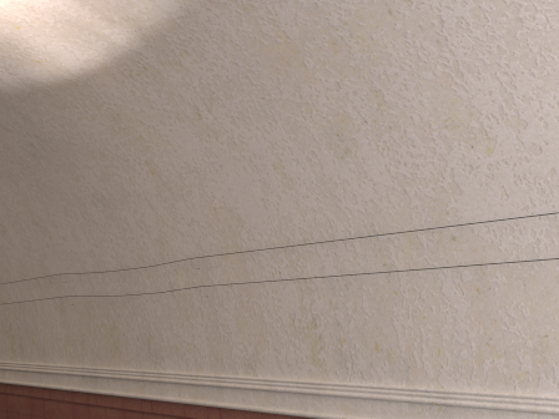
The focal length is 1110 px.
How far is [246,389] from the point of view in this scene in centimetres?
841

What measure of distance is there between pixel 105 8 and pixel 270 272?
86.5 inches

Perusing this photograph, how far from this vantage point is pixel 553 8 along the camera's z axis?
512cm

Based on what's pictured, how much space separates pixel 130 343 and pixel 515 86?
546cm

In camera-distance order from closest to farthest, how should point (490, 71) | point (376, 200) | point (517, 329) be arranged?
point (490, 71) < point (517, 329) < point (376, 200)

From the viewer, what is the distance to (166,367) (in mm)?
9500

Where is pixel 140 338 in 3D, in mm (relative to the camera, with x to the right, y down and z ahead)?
(-1254, 1163, 9876)

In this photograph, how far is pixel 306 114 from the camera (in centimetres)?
684

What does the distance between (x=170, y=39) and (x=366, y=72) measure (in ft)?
4.91

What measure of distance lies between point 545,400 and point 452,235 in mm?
1064

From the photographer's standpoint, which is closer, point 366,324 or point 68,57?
point 366,324

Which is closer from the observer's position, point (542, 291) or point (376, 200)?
point (542, 291)

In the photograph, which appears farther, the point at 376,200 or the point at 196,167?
the point at 196,167

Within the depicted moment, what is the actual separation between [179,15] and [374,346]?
94.9 inches

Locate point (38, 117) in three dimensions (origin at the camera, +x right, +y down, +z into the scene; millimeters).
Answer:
(-2018, -767, 9220)

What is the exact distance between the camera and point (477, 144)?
595 centimetres

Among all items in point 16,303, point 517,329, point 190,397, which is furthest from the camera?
point 16,303

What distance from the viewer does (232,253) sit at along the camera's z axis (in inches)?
327

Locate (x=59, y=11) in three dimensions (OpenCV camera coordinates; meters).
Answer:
(-1.46, -1.31, 7.38)

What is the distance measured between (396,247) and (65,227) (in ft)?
15.0

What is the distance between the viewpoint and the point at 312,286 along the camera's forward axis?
7.59 meters

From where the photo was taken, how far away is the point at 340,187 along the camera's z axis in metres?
7.00

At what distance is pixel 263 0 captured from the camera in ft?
20.6
